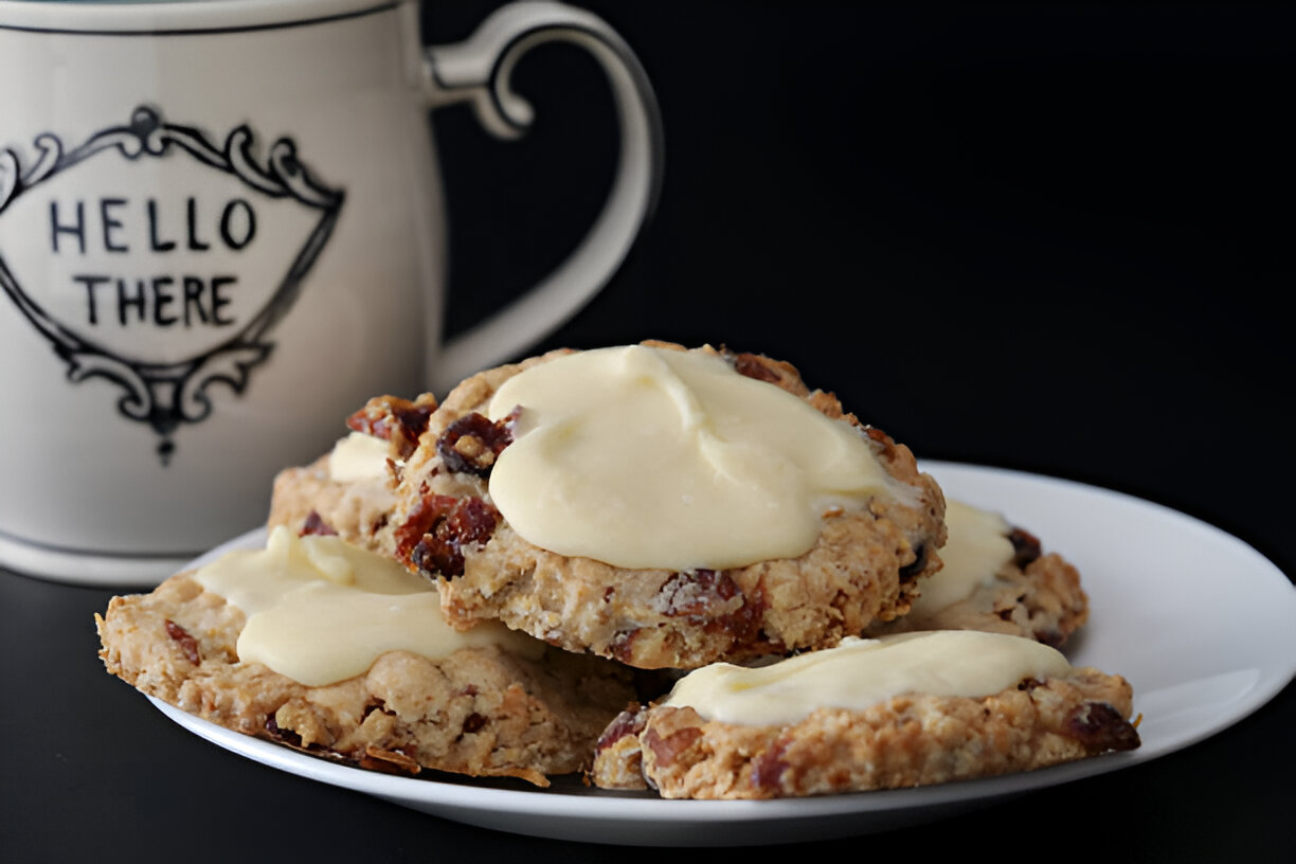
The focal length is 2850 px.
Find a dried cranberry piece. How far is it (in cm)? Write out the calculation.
Position in the image: (445, 533)
Edges: (400, 556), (492, 506)
Size in pixels = sqrt((492 - 400)**2 + (556 - 506)**2) = 105 px
Physical size ~ 1.4 cm
Distance = focal length * physical size / size in pixels = 2850 * 1.4 / 105 = 38.0 cm
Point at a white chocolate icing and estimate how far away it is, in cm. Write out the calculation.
Position in the image: (675, 463)
Edges: (503, 451), (912, 490)
Size in pixels = sqrt((912 - 503)**2 + (490 - 451)**2) = 411 px
Physical size ~ 5.6 cm
Distance = focal length * physical size / size in pixels = 2850 * 5.6 / 411 = 38.8 cm
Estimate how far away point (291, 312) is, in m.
0.473
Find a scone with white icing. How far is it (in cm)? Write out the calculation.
Position in the image: (666, 506)
Edges: (402, 487), (942, 529)
Size in pixels = sqrt((942 - 402)**2 + (529 - 487)**2) = 542 px
Physical size ~ 7.3 cm
Distance = focal length * physical size / size in pixels = 2850 * 7.3 / 542 = 38.4 cm
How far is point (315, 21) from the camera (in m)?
0.463
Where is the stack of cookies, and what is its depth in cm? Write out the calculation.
Position in the image: (635, 598)
Edges: (114, 598), (1086, 614)
Size in pixels = sqrt((1086 - 114)**2 + (614 - 598)**2) = 972 px
Physical size ~ 13.1 cm
Distance = focal length * physical size / size in pixels = 2850 * 13.1 / 972 = 38.4 cm
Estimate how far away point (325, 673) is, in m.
0.382
